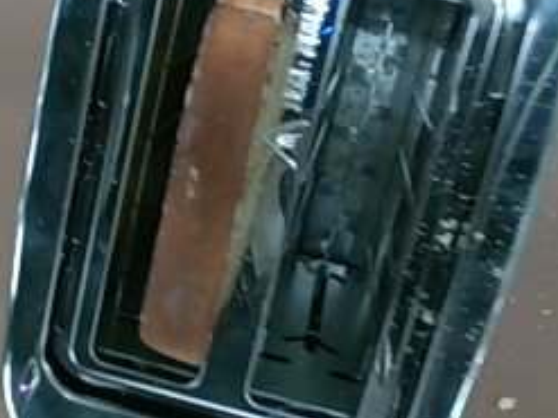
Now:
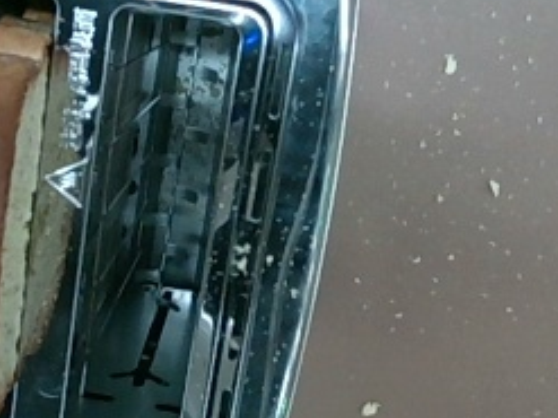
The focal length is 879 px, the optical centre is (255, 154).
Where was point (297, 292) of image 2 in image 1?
[499, 272]
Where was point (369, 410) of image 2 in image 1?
[506, 404]
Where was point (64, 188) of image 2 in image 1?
[280, 148]
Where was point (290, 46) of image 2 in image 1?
[522, 24]
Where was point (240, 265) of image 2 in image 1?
[444, 240]
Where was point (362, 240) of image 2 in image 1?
hidden
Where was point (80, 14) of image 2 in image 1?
out of view
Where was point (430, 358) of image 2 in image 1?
out of view
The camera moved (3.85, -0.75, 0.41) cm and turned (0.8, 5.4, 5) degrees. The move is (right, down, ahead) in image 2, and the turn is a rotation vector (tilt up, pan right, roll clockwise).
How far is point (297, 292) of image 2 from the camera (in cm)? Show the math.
In image 1: (499, 272)
Lens distortion: small
With the camera's turn undone = (499, 272) rotated by (-0.8, -5.4, -5) degrees = (422, 264)
Parallax in x = 422 - 297 = 125 px
Pixels from centre = 422 - 255 = 167 px
Depth = (focal length * move right - pixels from centre * move ahead) / parallax = (879 * 3.85 - 167 * 0.41) / 125 = (3384.15 - 68.47) / 125 = 3315.68 / 125 = 26.5 cm
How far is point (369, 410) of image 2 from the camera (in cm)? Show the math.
In image 1: (506, 404)
Lens distortion: small
With the camera's turn undone = (506, 404) rotated by (-0.8, -5.4, -5) degrees = (440, 393)
Parallax in x = 440 - 369 = 71 px
Pixels from centre = 440 - 255 = 185 px
Depth = (focal length * move right - pixels from centre * move ahead) / parallax = (879 * 3.85 - 185 * 0.41) / 71 = (3384.15 - 75.85) / 71 = 3308.3 / 71 = 46.6 cm
